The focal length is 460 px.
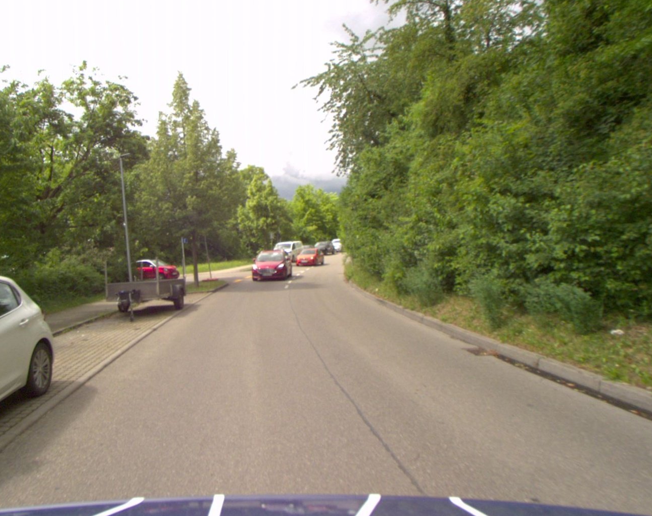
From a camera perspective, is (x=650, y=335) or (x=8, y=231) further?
(x=8, y=231)

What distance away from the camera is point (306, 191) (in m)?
75.5

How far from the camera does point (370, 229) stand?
1592 centimetres

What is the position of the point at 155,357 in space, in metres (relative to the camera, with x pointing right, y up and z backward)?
(-2.95, -1.70, -7.40)

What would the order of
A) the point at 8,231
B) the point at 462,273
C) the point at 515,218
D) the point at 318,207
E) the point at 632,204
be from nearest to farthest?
the point at 632,204 < the point at 515,218 < the point at 462,273 < the point at 8,231 < the point at 318,207

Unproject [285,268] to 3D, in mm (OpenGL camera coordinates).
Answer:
(-2479, -581, -25507)

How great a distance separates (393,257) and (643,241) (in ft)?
23.3

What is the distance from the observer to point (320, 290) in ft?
67.1

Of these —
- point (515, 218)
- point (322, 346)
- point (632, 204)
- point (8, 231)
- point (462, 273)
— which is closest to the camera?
point (632, 204)

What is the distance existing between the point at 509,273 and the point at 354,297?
31.4 ft

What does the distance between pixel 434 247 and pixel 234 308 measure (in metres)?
6.45

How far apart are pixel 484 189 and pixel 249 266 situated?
33.7 meters

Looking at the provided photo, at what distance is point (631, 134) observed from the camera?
274 inches

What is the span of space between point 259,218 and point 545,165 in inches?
1302

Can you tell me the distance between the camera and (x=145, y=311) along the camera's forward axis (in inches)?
532

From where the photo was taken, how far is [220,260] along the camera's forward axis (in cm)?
4603

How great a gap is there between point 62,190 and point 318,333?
61.6ft

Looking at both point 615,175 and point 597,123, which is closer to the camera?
point 615,175

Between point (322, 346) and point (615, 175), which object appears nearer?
point (615, 175)

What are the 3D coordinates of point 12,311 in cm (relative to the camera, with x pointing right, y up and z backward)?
(-336, -58, -430)

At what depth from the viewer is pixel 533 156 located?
775cm

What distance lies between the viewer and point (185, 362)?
704cm

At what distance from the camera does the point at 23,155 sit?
980cm
